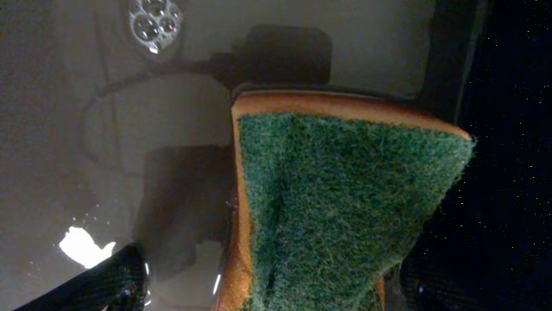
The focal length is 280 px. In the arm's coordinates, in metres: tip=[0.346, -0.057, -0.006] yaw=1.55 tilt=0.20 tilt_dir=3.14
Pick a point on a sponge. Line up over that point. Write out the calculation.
Sponge: at (345, 216)
Spot straight below the gripper: (274, 255)
Offset right in the image: about 0.021 m
Offset up in the image: about 0.020 m
Image right, in the arm's axes = (cos(yaw), sin(yaw)) = (cos(1.55), sin(1.55)) = (0.021, 1.000)
Image up, in the arm's axes = (-sin(yaw), cos(yaw)) = (-1.000, 0.021)
Move = offset right * image right + offset up * image up = 0.021 * (0.021, 1.000) + 0.020 * (-1.000, 0.021) = (-0.020, 0.021) m
Target = tip + move = (0.346, -0.057) + (-0.020, 0.021) = (0.326, -0.036) m
Distance to move = sqrt((-0.020)^2 + 0.021^2) = 0.029 m
Lined up before moving (within 0.02 m)? 0.029 >= 0.02, so no
